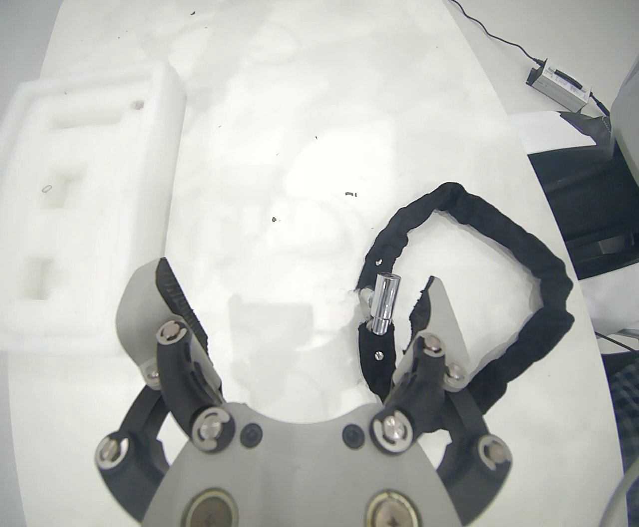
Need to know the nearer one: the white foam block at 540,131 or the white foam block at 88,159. white foam block at 88,159
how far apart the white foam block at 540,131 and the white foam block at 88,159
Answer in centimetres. 90.9
